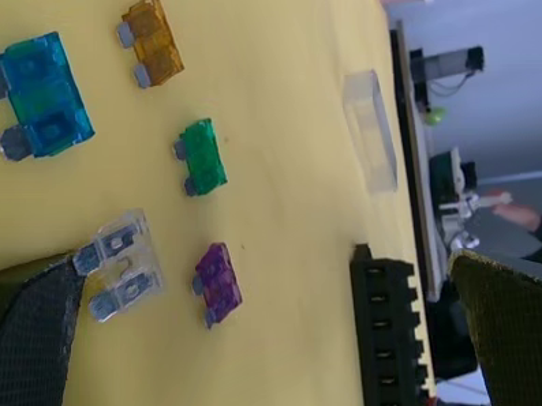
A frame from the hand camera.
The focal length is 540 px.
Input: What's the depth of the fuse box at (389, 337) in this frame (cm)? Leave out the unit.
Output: 30.2
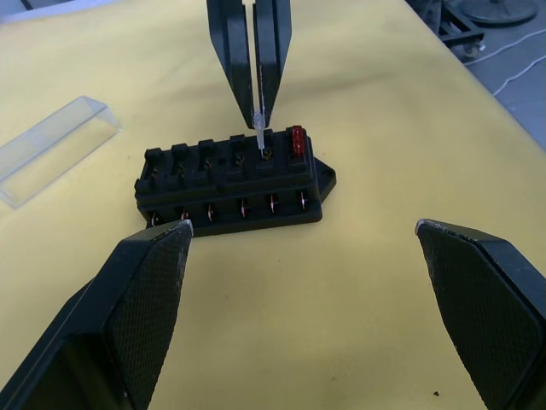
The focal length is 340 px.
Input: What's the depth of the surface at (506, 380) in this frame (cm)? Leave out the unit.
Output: 6.4
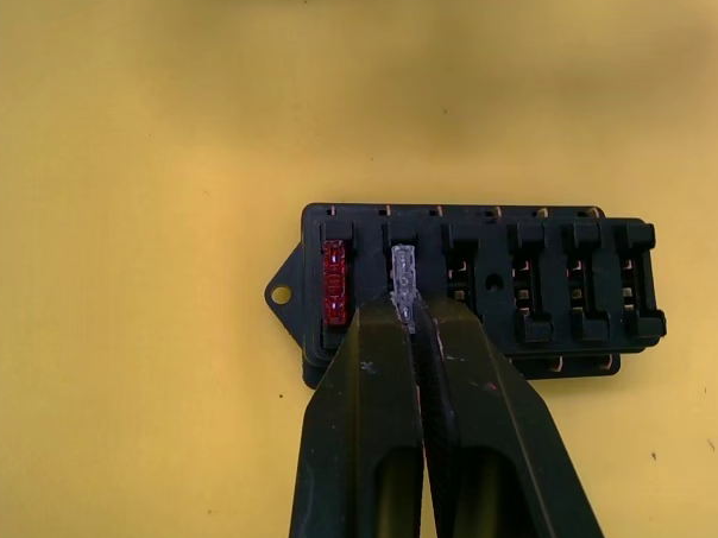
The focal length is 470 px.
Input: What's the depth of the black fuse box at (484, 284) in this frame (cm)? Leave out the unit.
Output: 11.2
